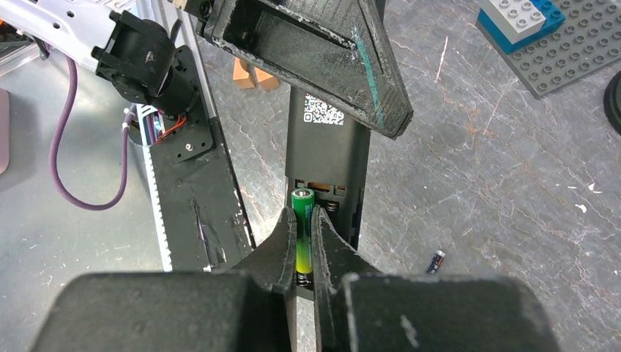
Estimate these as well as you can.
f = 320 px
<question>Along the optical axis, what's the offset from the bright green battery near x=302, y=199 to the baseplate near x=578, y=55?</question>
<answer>Approximately 22.4 cm.</answer>
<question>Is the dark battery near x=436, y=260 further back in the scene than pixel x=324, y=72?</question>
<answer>Yes.</answer>
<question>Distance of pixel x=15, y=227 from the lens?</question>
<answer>Approximately 50.6 cm.</answer>
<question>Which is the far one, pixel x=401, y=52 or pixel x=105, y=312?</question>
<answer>Pixel x=401, y=52.</answer>
